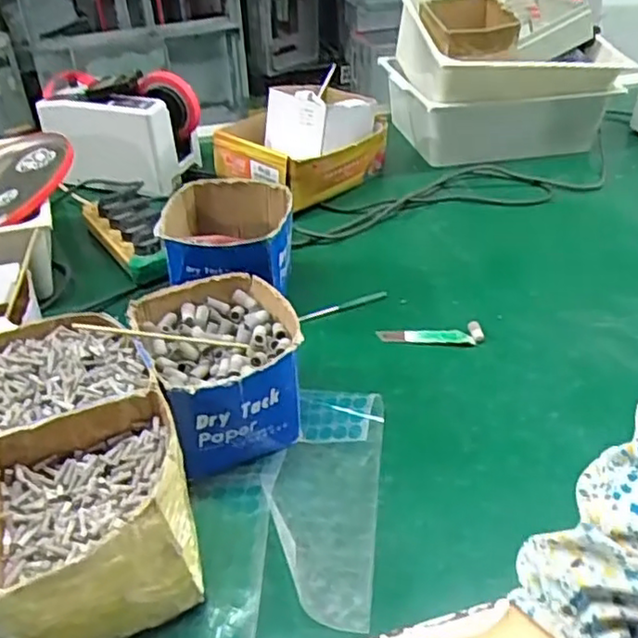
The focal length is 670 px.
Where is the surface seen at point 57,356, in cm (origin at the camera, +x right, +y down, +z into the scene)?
(-22.7, 3.3, 58.0)

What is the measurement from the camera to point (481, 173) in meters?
1.06

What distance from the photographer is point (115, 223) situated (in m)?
0.89

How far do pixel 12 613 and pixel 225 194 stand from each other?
1.752 feet

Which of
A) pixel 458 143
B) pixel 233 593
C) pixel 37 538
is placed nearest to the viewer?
pixel 37 538

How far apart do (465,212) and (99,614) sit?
28.82 inches

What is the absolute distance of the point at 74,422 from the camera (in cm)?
51.6

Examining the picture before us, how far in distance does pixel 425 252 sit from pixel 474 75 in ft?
0.98

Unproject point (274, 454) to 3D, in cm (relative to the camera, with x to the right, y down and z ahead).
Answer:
(-4.2, 12.7, 62.2)

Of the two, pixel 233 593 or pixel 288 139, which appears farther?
pixel 288 139

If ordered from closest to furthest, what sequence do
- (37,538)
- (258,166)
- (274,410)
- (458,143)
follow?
1. (37,538)
2. (274,410)
3. (258,166)
4. (458,143)

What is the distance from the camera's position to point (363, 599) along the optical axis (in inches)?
20.36

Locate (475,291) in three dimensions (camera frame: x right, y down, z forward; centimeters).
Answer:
(19.1, -3.3, 81.5)

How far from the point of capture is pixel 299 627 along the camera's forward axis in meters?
0.49

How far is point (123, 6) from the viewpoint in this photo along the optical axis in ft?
8.44

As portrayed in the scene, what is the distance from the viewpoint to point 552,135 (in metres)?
1.10

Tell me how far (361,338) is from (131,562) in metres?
0.40

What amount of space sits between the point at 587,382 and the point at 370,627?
1.155ft

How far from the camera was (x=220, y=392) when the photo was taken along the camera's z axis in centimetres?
54.7

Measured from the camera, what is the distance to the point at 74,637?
453 millimetres

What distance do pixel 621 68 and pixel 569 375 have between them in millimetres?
612

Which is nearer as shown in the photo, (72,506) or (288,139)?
(72,506)

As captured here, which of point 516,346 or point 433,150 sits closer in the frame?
point 516,346
